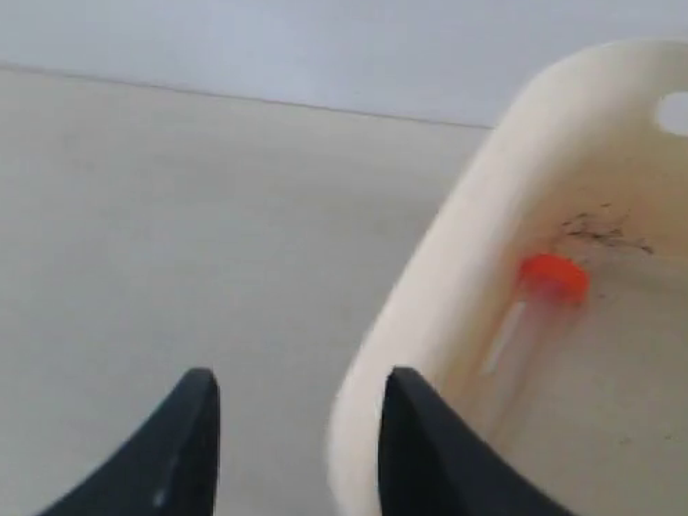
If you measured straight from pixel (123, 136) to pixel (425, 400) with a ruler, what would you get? The Euclidean distance from pixel (123, 136) to pixel (425, 400) measures 54.8 centimeters.
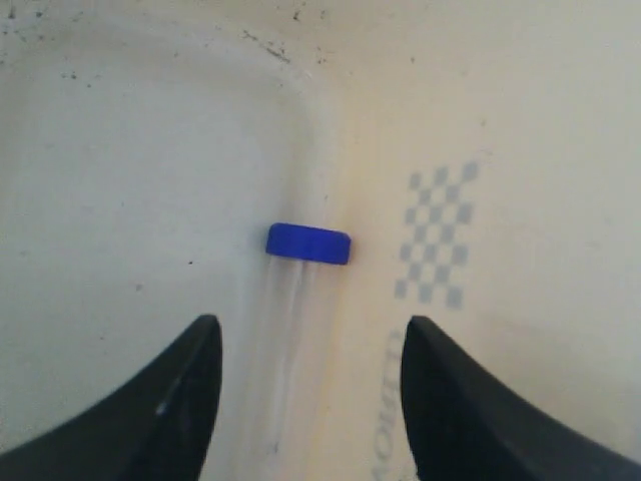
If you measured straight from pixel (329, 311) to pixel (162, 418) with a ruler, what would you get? The Euclidean distance from pixel (329, 311) to pixel (162, 418) measures 14.5 centimeters.
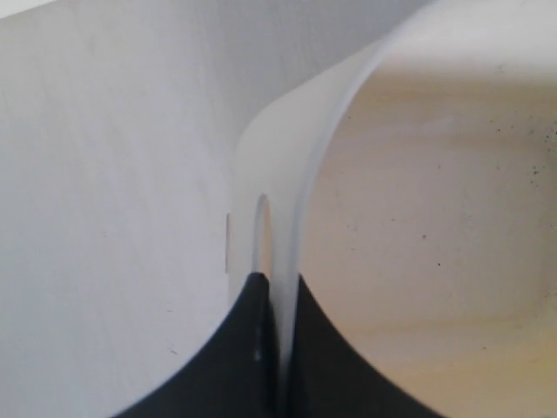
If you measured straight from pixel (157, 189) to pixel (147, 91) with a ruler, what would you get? The Euclidean distance from pixel (157, 189) to pixel (147, 91) measures 6.0 centimeters.
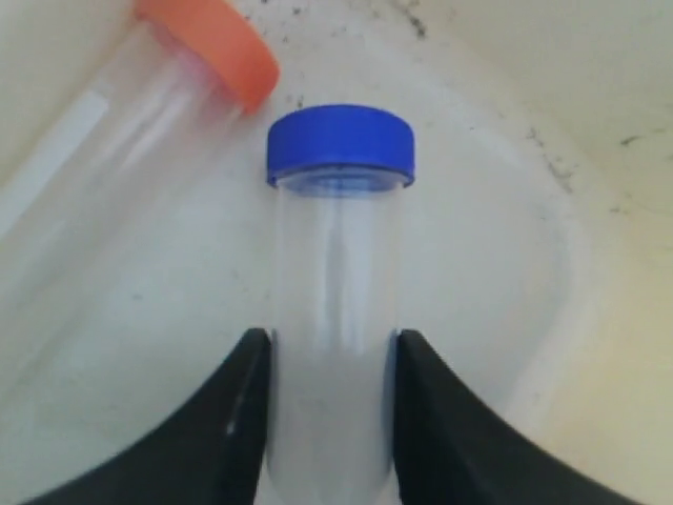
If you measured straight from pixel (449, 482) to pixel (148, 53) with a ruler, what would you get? The Euclidean distance from pixel (449, 482) to pixel (148, 53) measures 11.5 centimeters.
